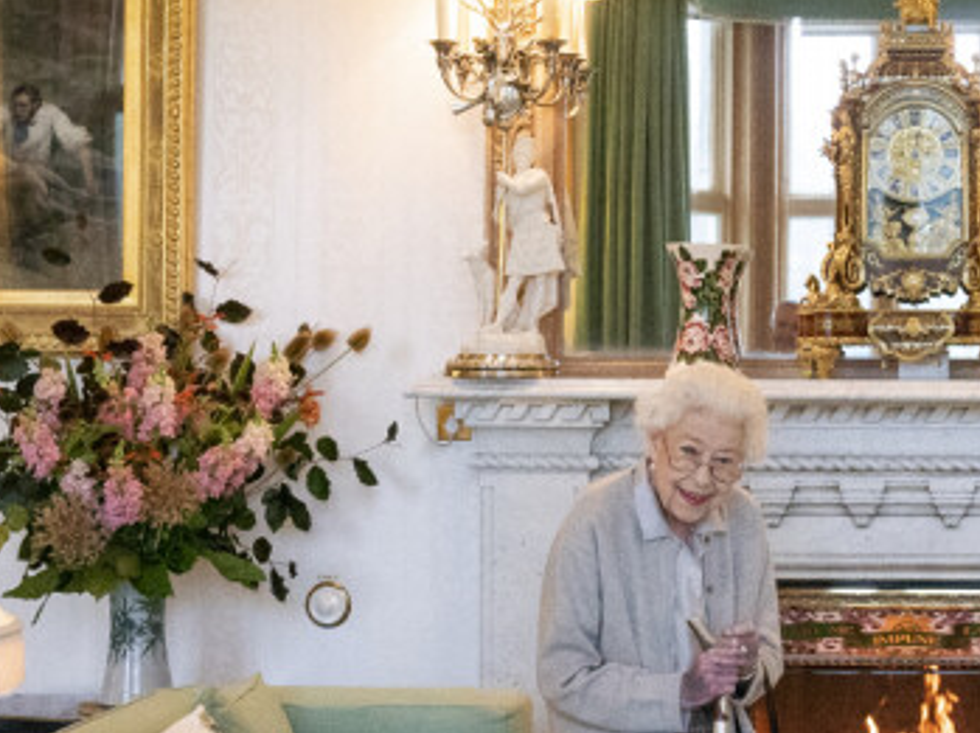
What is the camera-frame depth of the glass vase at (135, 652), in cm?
456.6
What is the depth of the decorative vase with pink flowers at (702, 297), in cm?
480.9
